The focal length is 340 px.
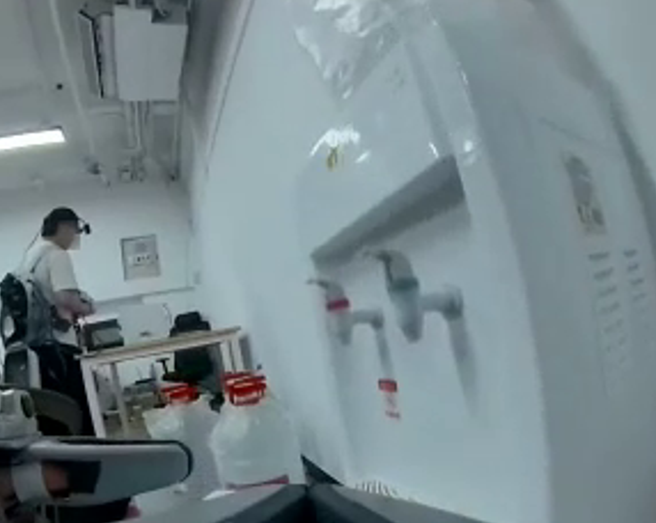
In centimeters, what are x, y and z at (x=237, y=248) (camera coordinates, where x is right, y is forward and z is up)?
(-55.6, 209.4, 8.4)

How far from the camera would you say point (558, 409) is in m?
0.173

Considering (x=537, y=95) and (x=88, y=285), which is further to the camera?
(x=88, y=285)

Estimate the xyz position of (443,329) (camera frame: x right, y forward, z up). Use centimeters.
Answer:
(9.8, 27.9, -5.5)

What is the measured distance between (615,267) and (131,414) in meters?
4.233

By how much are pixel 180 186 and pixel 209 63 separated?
245.8cm

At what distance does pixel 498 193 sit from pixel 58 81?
416.8 cm

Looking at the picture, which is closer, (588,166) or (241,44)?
(588,166)

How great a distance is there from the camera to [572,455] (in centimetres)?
17.1

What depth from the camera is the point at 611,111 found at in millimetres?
333

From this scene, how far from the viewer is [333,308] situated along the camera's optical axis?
342 millimetres

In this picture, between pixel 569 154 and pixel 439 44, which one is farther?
pixel 569 154

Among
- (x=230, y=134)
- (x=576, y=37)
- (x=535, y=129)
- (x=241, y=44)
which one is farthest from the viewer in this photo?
(x=230, y=134)

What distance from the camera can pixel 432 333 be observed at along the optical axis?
0.291 meters

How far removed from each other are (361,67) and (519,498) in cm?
43.3

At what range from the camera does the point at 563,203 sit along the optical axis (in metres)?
0.219

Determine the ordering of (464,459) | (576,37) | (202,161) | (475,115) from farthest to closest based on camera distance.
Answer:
(202,161) > (576,37) > (464,459) > (475,115)

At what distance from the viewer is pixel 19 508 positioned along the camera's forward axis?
0.124 meters

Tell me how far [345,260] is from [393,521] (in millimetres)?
335

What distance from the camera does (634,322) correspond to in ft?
0.800

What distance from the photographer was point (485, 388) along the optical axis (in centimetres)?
23.9

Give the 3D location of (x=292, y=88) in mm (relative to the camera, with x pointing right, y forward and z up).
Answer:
(-118, 1145, 598)

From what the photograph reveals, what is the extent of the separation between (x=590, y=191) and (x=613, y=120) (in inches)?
7.11
